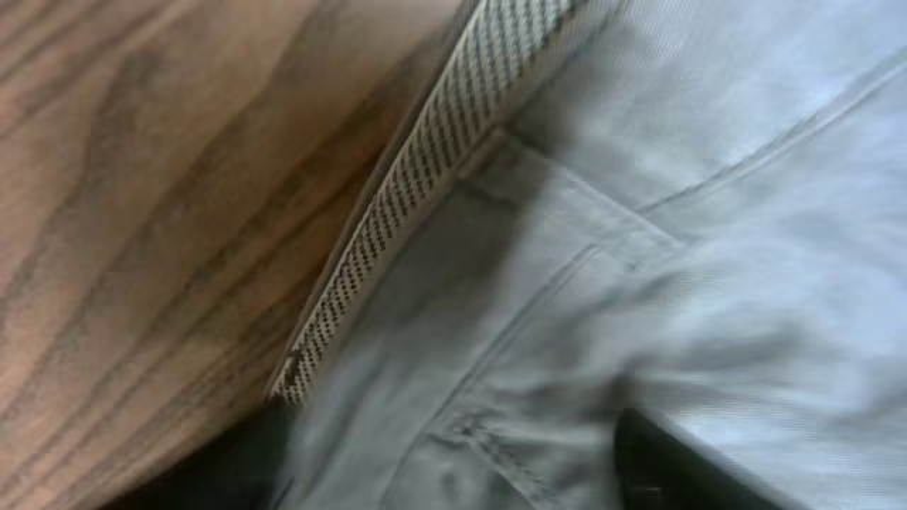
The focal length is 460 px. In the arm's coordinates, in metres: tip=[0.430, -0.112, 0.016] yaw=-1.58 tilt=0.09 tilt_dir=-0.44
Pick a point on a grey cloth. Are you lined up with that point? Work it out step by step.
Grey cloth: at (649, 267)
Spot straight below the gripper: (448, 359)
Error right in the image ≈ 0.048 m
Error up in the image ≈ 0.025 m
Image right, in the arm's axes = (cos(yaw), sin(yaw)) = (cos(-1.58), sin(-1.58)) = (-0.009, -1.000)
Image up, in the arm's axes = (-sin(yaw), cos(yaw)) = (1.000, -0.009)
Move = error right × image right + error up × image up = 0.048 × (-0.009, -1.000) + 0.025 × (1.000, -0.009) = (0.025, -0.048) m
Goal = tip + move = (0.430, -0.112) + (0.025, -0.048) = (0.455, -0.160) m
Length of the move = √(0.025² + (-0.048)²) = 0.054 m
Lined up (within 0.02 m)? 0.054 ≥ 0.02, so no
